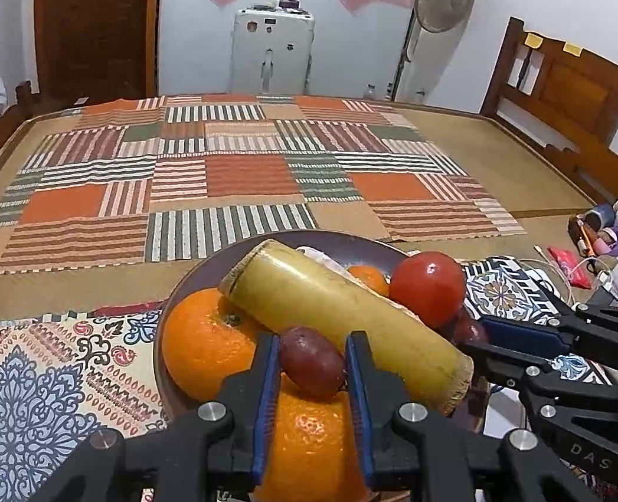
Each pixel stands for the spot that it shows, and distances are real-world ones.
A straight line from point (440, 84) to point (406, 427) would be 214 centimetres long.
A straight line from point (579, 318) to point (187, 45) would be 202 centimetres long.
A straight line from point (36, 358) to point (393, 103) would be 140 centimetres long.
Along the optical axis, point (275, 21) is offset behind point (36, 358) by 118 centimetres.
